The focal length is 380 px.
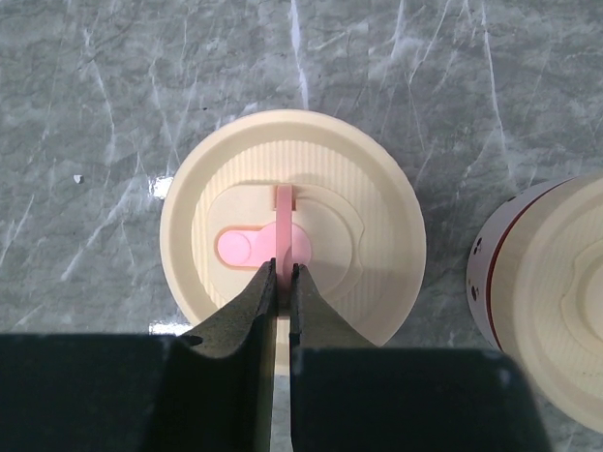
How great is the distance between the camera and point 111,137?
237 millimetres

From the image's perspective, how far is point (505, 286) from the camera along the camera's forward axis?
163 millimetres

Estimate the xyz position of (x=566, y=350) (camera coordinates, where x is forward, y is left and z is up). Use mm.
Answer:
(162, -115, -54)

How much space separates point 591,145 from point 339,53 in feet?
0.504

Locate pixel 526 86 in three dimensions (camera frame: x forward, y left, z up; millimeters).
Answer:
(214, -128, 79)

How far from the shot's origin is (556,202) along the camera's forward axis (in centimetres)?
15.6

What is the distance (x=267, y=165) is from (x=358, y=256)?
55 mm

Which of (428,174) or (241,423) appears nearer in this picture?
(241,423)

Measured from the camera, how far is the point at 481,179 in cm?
21.9

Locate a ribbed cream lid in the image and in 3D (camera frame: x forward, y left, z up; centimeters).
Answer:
(315,199), at (15.8, -0.6, 1.1)

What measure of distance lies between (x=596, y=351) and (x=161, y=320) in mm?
231

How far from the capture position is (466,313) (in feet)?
0.735

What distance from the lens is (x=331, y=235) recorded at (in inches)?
6.18

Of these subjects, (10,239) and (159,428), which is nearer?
(159,428)

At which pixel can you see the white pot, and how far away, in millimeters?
(551, 283), 160 millimeters

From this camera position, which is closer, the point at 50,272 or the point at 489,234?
the point at 489,234

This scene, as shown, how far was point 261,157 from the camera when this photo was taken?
0.534 feet

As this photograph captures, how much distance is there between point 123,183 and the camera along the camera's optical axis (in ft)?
0.781

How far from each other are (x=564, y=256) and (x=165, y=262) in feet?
0.571
